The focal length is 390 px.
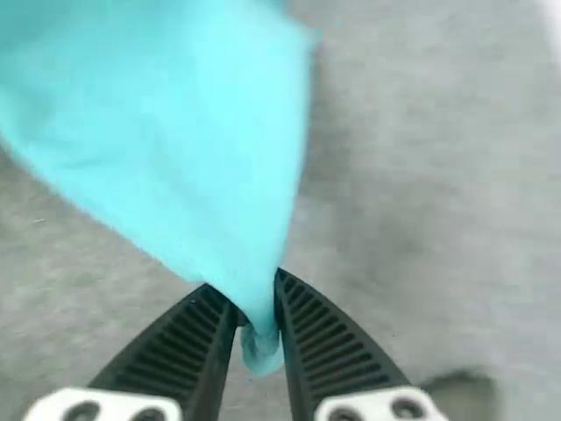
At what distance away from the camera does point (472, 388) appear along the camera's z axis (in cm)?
34.5

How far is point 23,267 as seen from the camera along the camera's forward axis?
0.250 m

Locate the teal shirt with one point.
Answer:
[175,132]

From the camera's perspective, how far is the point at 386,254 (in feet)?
1.075

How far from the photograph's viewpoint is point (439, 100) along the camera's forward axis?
318mm

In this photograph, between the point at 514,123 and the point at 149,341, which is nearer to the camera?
the point at 149,341

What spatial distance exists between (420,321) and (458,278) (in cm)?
5.2

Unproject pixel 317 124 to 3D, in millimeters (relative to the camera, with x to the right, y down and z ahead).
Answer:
(21, -64, 291)

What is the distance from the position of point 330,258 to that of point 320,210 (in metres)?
0.040

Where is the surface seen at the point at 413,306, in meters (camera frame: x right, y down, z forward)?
(0.108, 0.083, 0.344)

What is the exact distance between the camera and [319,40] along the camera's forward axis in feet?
0.921

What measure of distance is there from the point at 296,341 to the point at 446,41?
11.63 inches

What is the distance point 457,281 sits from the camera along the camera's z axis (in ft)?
1.161

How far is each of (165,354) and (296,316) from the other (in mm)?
35

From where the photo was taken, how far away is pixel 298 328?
102mm

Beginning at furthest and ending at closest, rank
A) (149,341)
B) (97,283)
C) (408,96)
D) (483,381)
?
(483,381) → (408,96) → (97,283) → (149,341)

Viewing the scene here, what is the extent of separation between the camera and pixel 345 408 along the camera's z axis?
0.245 ft

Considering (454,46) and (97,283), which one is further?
(454,46)
